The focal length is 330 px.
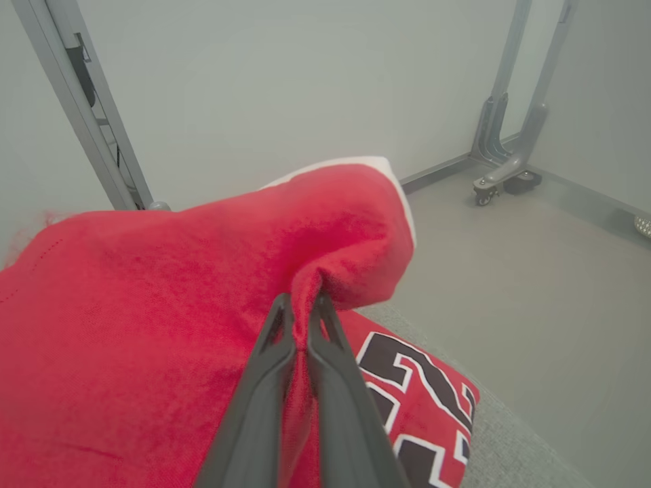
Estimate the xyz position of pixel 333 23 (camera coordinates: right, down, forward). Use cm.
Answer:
(1.3, -40.0, 63.8)

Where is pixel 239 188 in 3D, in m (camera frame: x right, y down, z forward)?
(-0.174, -0.113, 0.674)

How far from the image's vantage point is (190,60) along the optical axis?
1.740 ft

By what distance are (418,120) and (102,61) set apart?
0.687 m

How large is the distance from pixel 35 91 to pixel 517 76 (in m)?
1.063

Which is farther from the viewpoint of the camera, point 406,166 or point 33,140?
point 406,166

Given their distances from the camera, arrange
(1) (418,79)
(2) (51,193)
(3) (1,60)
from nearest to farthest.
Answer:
(3) (1,60) < (2) (51,193) < (1) (418,79)

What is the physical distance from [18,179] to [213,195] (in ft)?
0.987

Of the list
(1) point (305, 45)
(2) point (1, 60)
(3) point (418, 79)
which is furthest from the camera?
(3) point (418, 79)

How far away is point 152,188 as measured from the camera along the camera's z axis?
0.571 m

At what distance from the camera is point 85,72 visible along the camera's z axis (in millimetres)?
462

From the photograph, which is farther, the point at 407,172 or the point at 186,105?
the point at 407,172

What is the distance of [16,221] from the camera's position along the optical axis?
1.538 feet

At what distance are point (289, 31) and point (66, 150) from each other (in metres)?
0.415

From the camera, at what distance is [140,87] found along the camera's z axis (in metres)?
0.505

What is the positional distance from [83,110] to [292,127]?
0.360 m

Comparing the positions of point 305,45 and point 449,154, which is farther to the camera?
point 449,154

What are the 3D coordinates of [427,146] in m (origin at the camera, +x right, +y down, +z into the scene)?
(0.272, -0.263, 0.952)

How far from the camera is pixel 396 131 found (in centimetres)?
85.6

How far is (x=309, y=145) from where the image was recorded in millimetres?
727

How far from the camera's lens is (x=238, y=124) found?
2.028 ft

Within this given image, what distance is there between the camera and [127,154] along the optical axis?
1.734 feet

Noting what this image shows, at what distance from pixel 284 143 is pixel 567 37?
0.662 m
